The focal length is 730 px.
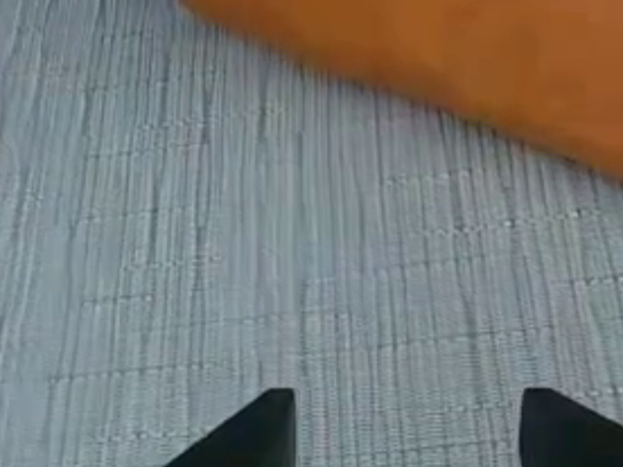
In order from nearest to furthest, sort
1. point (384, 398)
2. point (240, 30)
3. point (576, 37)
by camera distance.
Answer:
point (384, 398)
point (576, 37)
point (240, 30)

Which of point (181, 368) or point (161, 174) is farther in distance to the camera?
point (161, 174)

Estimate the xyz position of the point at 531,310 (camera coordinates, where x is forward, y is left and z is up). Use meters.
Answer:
(0.205, -0.063, -0.022)

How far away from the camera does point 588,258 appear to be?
0.210m

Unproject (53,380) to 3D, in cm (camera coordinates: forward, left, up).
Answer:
(22.0, 7.8, -4.4)

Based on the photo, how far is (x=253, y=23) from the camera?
260mm

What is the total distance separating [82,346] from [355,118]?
0.114m

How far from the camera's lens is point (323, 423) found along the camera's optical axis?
200 mm

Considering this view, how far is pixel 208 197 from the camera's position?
242mm

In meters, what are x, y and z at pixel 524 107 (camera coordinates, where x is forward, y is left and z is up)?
(0.218, -0.064, 0.037)

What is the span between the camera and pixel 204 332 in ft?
0.718

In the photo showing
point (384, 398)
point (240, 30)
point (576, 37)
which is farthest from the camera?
point (240, 30)

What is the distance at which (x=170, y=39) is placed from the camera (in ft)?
0.916

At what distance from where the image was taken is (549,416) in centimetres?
9.2

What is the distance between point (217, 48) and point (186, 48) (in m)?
0.012

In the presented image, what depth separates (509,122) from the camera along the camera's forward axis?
0.222 meters

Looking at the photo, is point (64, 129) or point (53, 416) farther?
point (64, 129)

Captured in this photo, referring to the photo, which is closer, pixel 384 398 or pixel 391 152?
pixel 384 398

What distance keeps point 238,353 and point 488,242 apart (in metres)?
0.081

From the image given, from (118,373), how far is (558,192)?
144 millimetres

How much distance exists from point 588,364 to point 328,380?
0.236 feet

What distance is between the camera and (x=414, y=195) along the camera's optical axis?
0.230 metres

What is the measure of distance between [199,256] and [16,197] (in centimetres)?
7.3
